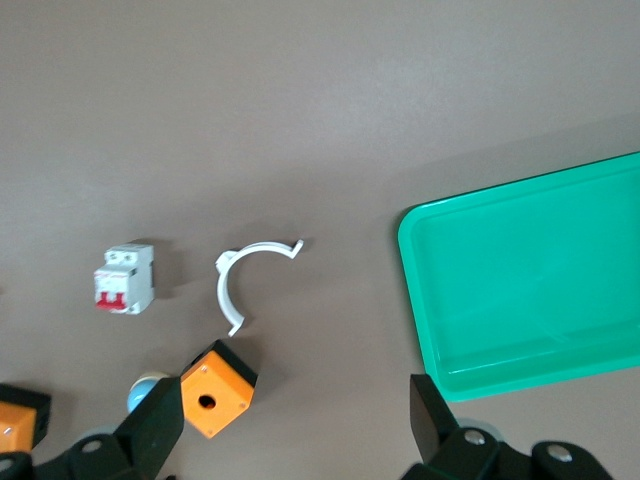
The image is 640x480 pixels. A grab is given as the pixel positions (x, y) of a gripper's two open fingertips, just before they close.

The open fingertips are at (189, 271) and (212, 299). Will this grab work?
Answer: No

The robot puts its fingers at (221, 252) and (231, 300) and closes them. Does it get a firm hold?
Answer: No

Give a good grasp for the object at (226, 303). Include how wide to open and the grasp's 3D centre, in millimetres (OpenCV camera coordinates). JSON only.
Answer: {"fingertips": [[214, 251], [240, 269]], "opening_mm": 40, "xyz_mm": [-118, 24, 484]}

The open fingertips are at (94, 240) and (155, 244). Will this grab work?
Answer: No

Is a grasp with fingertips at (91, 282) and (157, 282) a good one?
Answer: Yes

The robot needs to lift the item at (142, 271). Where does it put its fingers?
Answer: [[94, 279], [154, 284]]

